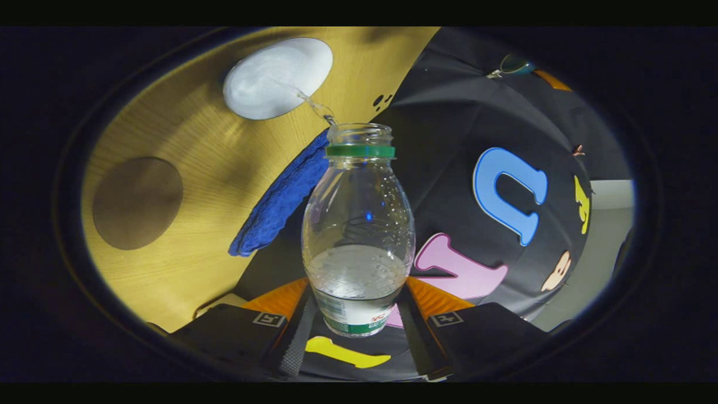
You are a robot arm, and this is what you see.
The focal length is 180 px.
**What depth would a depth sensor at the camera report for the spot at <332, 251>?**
Its depth is about 8.8 centimeters.

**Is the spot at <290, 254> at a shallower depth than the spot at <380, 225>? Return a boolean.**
false

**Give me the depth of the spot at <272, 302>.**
8.3 centimeters.

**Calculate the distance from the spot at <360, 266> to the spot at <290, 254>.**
37.5 centimeters or so.

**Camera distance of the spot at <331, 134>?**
Estimated at 9.3 centimeters.

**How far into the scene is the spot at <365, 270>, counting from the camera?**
Somewhere near 8.8 centimeters.

